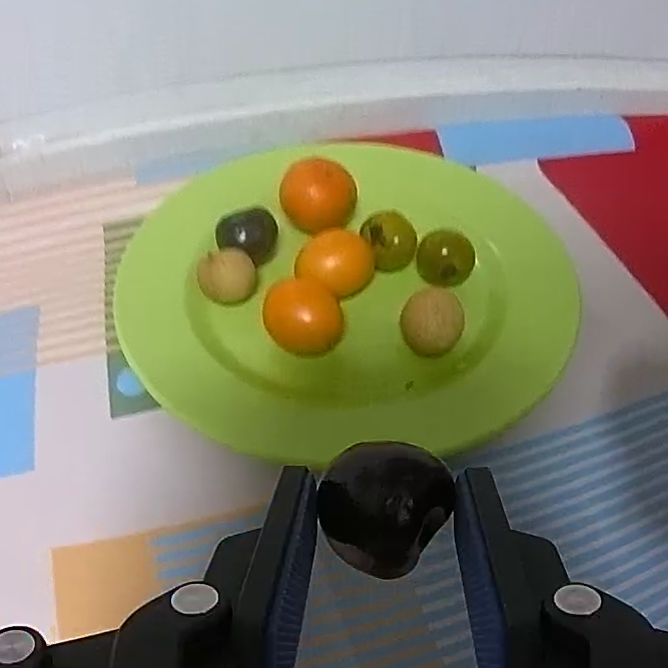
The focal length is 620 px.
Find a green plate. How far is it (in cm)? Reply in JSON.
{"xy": [210, 360], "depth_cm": 25.2}
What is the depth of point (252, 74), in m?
0.341
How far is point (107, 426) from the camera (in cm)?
23.8
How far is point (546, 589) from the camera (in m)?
0.081
